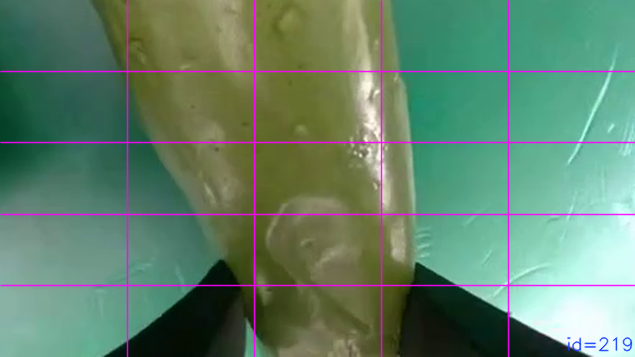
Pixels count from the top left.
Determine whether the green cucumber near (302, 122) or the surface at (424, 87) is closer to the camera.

the green cucumber near (302, 122)

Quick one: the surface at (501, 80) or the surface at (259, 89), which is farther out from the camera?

the surface at (501, 80)

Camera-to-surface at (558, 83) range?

127 mm

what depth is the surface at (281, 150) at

77 mm

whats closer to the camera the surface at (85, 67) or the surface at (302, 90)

the surface at (302, 90)

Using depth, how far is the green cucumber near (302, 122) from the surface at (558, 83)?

85 mm

